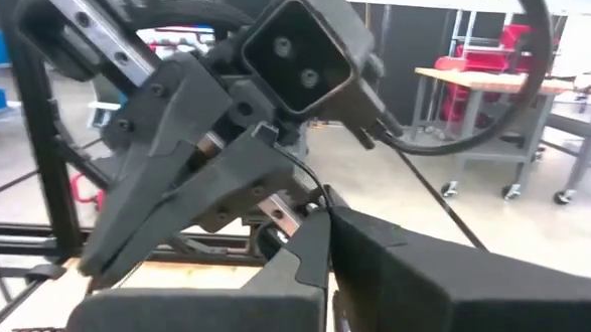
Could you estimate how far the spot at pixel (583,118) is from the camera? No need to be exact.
278 centimeters
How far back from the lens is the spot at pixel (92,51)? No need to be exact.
15 centimeters
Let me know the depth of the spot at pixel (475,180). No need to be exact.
326 centimeters
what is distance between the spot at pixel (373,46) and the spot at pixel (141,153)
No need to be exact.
11 centimeters
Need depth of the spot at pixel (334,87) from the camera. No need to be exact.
15 centimeters
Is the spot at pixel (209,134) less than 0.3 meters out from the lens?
yes
